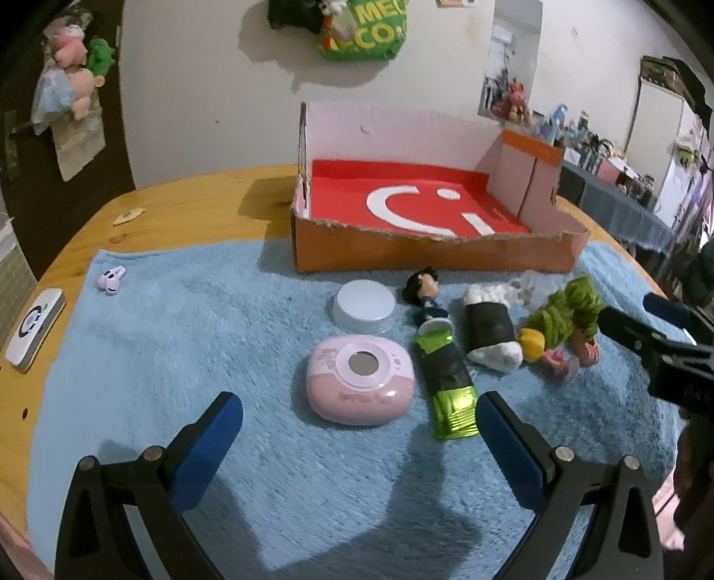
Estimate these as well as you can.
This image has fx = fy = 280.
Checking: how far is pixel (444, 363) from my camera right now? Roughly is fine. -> Approx. 0.14 meters
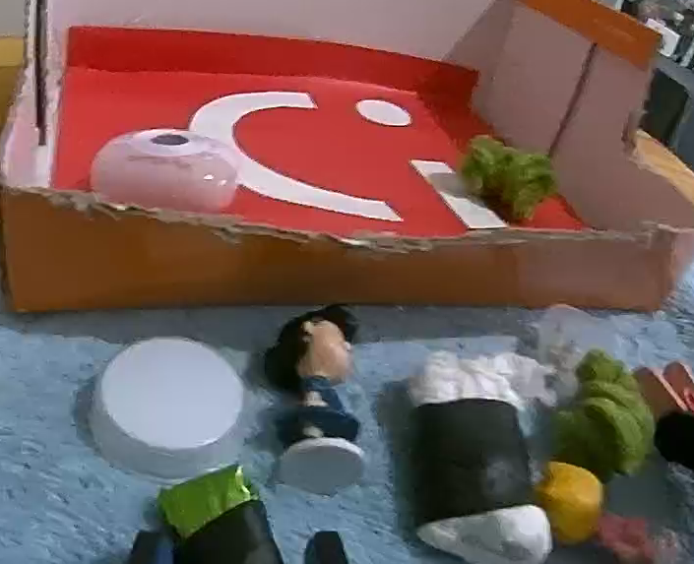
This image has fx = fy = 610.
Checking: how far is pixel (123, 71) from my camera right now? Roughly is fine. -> Approx. 0.31 meters
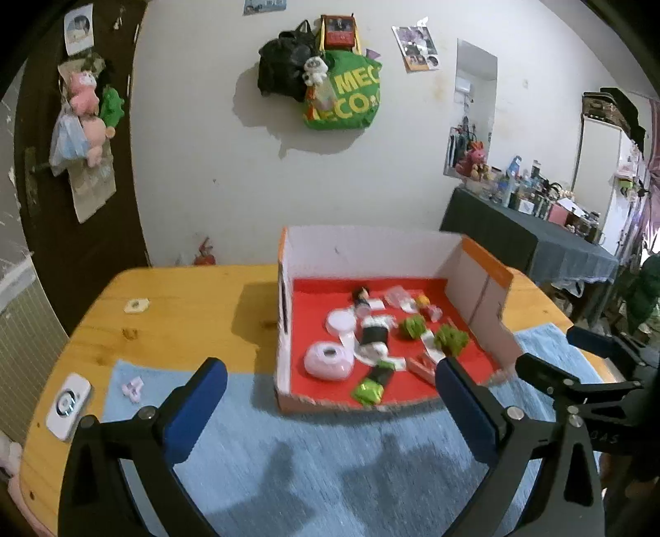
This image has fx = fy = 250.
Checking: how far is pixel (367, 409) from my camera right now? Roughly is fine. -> Approx. 0.19 meters
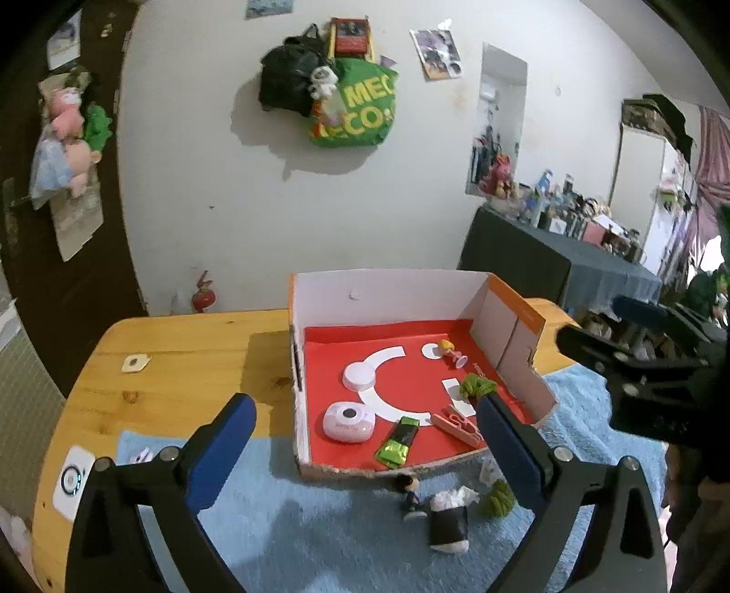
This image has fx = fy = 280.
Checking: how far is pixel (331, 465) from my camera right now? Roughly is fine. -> Approx. 0.24 meters
